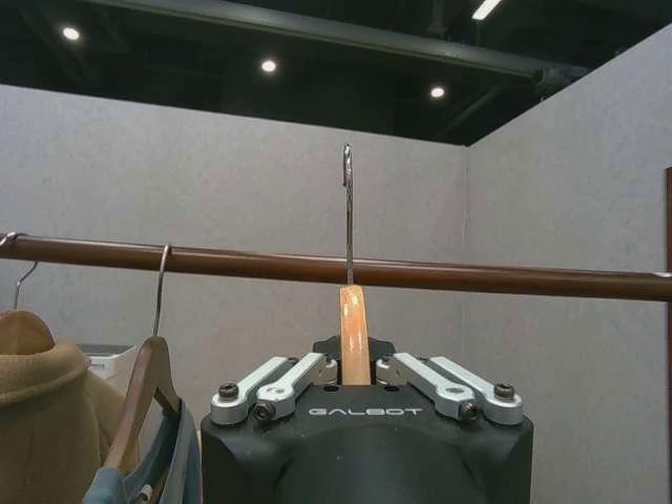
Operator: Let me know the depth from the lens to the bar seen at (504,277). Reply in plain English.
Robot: The bar seen at (504,277) appears at a camera distance of 40.0 centimeters.
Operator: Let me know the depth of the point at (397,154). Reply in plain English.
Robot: The point at (397,154) appears at a camera distance of 216.0 centimeters.
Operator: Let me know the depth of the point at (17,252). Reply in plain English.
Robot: The point at (17,252) appears at a camera distance of 35.5 centimeters.
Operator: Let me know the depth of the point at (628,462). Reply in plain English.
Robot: The point at (628,462) appears at a camera distance of 104.5 centimeters.
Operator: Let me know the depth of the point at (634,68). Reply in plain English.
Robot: The point at (634,68) appears at a camera distance of 112.0 centimeters.
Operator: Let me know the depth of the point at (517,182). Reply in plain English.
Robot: The point at (517,182) appears at a camera distance of 146.9 centimeters.
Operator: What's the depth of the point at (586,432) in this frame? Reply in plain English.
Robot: The estimated depth of the point at (586,432) from the camera is 115.1 centimeters.
